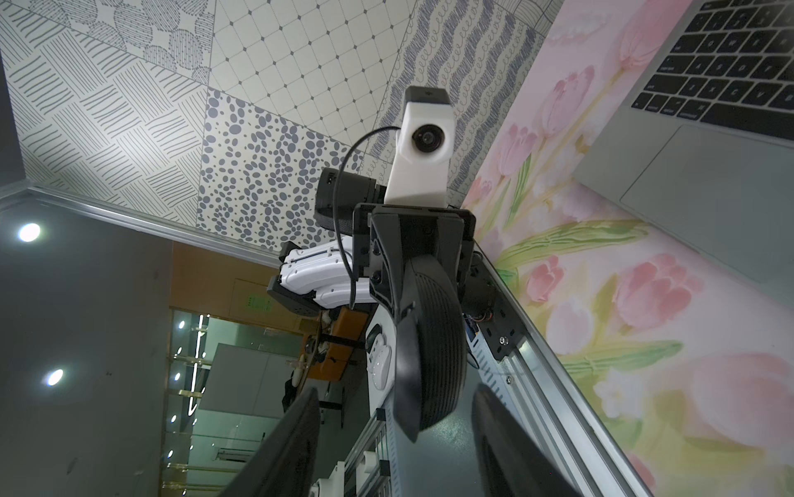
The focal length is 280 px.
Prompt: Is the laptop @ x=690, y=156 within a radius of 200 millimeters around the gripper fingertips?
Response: no

